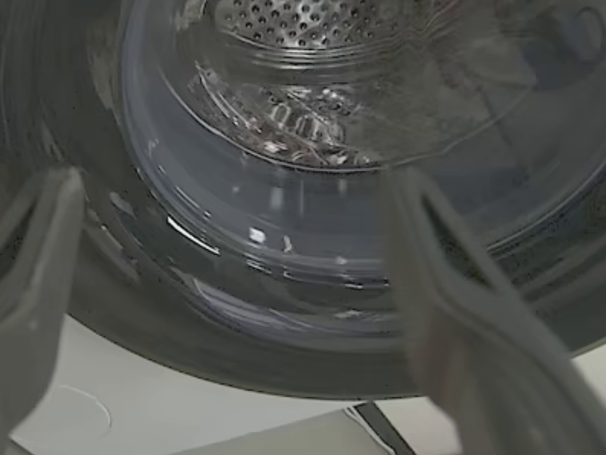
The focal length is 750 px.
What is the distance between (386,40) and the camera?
427mm

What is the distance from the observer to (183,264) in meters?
0.477

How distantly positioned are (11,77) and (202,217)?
0.497ft

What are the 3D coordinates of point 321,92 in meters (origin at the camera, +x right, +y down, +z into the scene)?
(0.011, -0.082, 0.453)

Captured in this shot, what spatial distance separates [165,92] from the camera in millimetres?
422

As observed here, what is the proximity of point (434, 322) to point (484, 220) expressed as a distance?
430 millimetres

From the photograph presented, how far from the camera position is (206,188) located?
18.47 inches

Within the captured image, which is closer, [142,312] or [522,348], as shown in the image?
[522,348]

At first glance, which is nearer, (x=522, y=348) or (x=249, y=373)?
(x=522, y=348)

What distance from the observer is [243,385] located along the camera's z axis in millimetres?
533

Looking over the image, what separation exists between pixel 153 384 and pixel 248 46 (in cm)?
31.3

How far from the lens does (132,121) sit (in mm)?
420

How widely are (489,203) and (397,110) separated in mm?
88

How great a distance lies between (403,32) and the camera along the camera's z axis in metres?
0.422

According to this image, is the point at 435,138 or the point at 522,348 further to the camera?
the point at 435,138

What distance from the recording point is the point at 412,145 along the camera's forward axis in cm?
48.9

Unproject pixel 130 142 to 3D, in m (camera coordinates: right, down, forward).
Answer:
(-0.101, -0.048, 0.426)

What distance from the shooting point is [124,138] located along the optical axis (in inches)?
16.65

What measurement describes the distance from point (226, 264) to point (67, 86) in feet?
0.526

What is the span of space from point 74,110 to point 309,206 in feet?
0.563

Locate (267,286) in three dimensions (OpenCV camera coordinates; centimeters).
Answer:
(-2.4, 3.7, 49.9)
